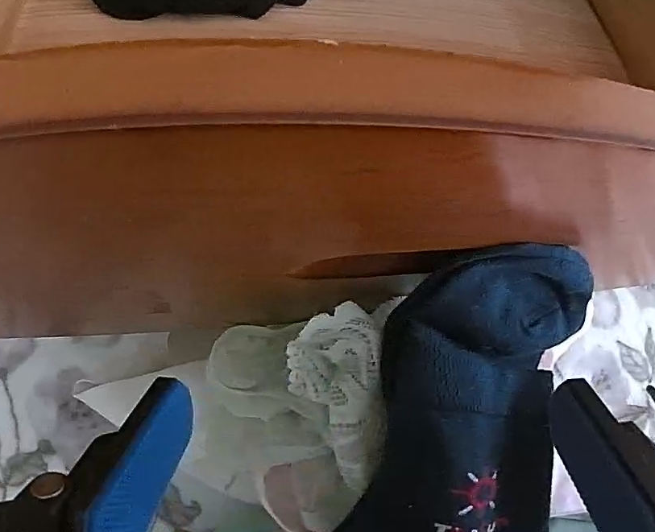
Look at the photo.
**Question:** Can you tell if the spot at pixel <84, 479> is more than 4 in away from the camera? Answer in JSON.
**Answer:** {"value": false}

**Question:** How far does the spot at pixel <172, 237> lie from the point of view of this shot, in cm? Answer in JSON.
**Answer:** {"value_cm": 11.3}

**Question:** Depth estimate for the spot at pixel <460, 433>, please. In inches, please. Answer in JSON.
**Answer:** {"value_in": 6.1}

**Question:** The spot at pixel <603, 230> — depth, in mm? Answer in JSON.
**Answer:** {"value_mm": 148}

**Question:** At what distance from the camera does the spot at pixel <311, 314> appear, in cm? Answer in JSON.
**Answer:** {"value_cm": 20.0}

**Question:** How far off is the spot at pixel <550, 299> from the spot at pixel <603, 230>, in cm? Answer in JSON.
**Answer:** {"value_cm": 3.5}

